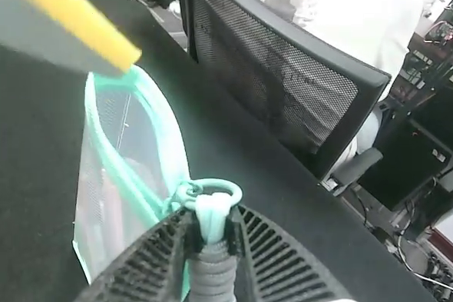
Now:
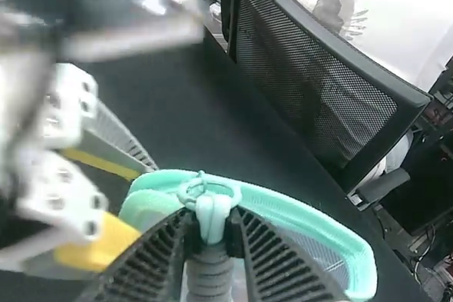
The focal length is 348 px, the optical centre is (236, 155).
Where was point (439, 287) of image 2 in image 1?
[423, 257]
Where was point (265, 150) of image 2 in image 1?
[233, 146]
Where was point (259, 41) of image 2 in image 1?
[216, 35]
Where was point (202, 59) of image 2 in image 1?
[159, 60]
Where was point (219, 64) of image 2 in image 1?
[177, 63]
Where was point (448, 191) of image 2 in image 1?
[421, 164]
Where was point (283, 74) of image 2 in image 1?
[245, 66]
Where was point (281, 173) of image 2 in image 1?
[251, 167]
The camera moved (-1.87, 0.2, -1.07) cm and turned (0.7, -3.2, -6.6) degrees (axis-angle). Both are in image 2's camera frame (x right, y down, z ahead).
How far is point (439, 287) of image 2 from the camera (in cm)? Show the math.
Same point in image 1: (423, 257)
Lens distortion: small
With the camera's turn undone = (423, 257) rotated by (-0.7, 3.2, 6.6) degrees = (436, 288)
Disparity in x = 436 - 439 = -3 px, too small to triangulate
Depth by eye ≈ 130.2 cm
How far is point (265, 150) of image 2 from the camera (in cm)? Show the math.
Same point in image 1: (233, 146)
Lens distortion: small
With the camera's turn undone = (233, 146) rotated by (-0.7, 3.2, 6.6) degrees = (253, 151)
Disparity in x = 253 - 265 = -12 px
Pixels from centre = 253 - 236 = 17 px
Depth = (focal length × move right - pixels from centre × move ahead) / disparity = (348 × (-1.87) - 17 × (-1.07)) / (-12) = (-650.76 - (-18.19)) / (-12) = -632.57 / (-12) = 52.7 cm
